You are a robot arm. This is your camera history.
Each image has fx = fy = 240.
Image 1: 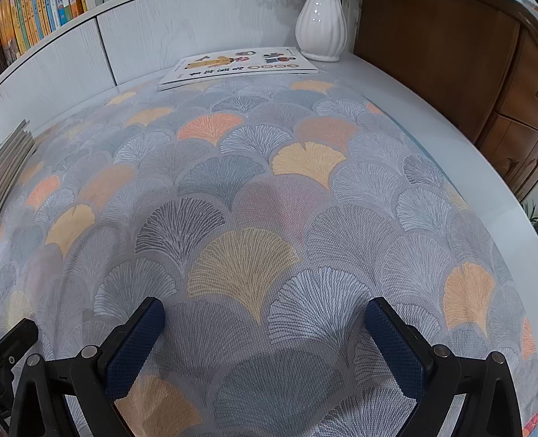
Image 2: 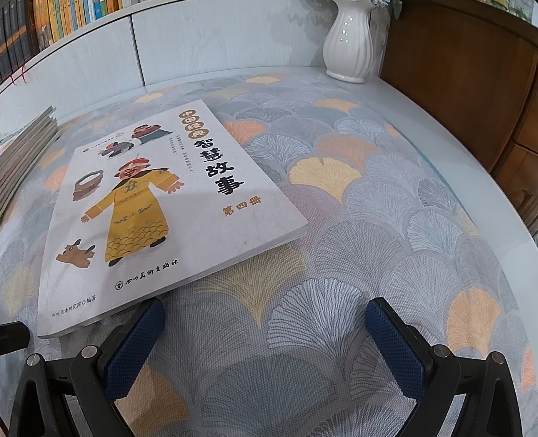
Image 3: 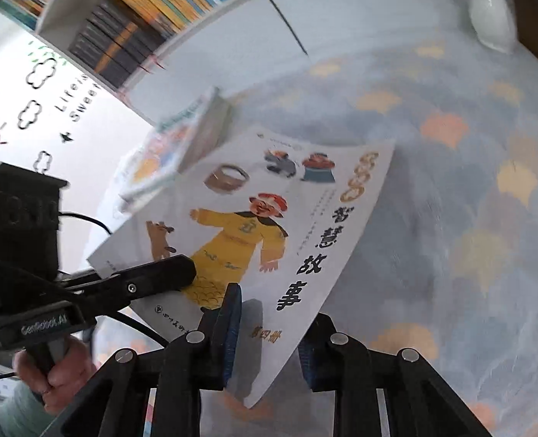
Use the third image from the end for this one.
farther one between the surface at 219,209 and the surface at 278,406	surface at 219,209
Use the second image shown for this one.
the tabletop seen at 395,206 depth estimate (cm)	14.7
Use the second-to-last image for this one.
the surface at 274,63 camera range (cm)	41.4
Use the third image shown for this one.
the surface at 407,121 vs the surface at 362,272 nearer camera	surface at 362,272
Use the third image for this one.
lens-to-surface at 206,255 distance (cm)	12.5
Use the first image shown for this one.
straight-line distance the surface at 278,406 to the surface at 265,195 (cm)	11.5
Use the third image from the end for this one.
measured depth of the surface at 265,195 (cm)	14.4
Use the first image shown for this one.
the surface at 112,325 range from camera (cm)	9.8
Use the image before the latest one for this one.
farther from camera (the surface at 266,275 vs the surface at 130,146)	surface at 130,146
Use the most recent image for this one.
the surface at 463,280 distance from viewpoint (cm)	12.7
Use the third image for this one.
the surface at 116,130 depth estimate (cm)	141.5
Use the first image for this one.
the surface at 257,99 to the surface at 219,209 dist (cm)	14.6
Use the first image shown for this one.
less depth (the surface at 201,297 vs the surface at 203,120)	surface at 201,297
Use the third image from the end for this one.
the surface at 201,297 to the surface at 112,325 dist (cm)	5.5
